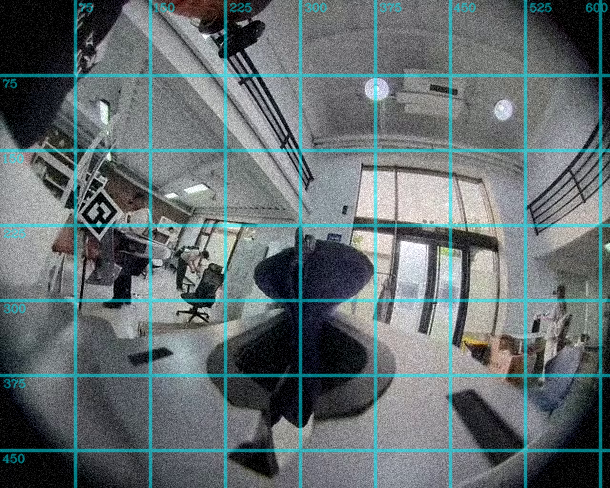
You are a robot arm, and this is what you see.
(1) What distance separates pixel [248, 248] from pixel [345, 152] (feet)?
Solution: 11.6 feet.
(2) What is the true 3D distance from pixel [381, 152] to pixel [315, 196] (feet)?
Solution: 7.0 feet.
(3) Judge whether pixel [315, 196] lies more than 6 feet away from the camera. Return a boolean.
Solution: True
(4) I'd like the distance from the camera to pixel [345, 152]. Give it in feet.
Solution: 11.7 feet.
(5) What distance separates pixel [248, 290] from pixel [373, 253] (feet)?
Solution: 8.3 feet.
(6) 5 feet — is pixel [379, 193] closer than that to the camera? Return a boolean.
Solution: False
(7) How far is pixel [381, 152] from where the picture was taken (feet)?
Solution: 10.2 feet.
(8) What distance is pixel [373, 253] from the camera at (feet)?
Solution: 8.7 feet.
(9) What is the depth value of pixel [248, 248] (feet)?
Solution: 9.8 feet.
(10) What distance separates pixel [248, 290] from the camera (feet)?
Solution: 8.6 feet.
